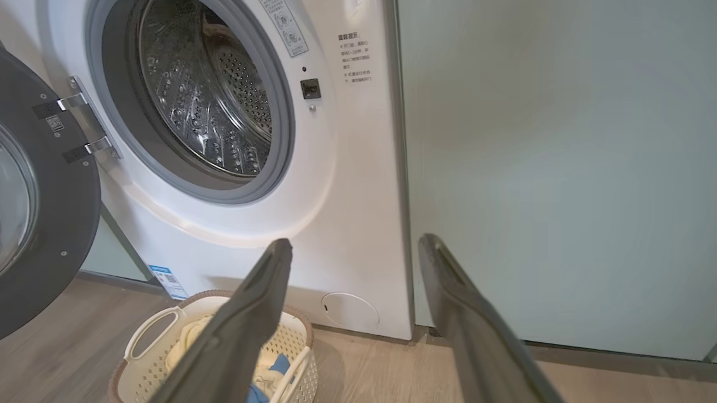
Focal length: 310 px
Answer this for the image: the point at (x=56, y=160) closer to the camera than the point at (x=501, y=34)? No.
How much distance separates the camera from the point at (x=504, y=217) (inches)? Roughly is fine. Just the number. 14
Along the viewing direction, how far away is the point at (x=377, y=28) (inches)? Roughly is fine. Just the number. 11
